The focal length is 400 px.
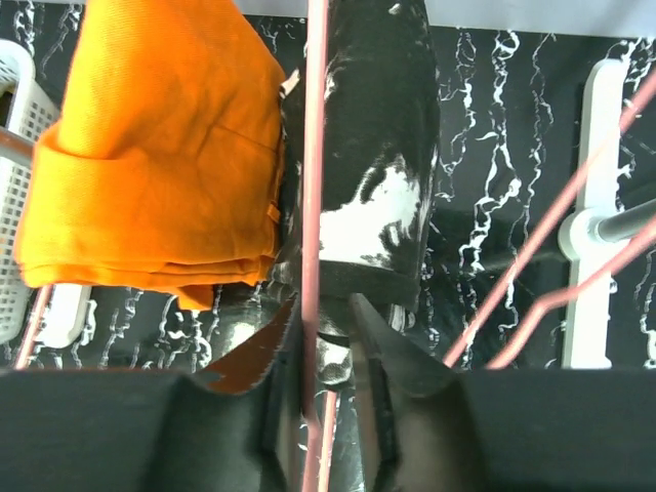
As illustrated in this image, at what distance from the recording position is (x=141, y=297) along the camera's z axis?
0.463 metres

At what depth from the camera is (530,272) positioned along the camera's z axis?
0.420m

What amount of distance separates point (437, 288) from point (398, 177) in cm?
26.0

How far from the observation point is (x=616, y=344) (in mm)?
402

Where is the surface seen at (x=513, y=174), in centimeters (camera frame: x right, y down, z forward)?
(19.7, -8.2, 43.5)

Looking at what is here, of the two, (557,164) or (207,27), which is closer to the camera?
(207,27)

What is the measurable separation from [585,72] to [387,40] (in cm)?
36.7

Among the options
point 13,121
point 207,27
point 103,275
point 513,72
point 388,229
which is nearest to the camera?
point 388,229

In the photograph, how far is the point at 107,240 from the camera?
0.216 meters

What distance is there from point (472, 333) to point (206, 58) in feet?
1.138

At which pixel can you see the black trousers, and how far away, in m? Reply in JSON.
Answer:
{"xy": [379, 165], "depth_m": 0.188}

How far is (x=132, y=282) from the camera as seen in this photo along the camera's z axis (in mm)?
236

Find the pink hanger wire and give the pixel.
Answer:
[314,154]

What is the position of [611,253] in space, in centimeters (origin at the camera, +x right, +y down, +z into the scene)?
(27.3, 0.3, 38.8)

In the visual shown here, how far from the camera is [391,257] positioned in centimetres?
18.8

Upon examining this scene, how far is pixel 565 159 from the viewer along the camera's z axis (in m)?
0.431

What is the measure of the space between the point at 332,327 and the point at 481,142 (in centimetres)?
34.8

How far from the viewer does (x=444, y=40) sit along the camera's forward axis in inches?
18.25

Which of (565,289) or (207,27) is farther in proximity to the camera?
(565,289)
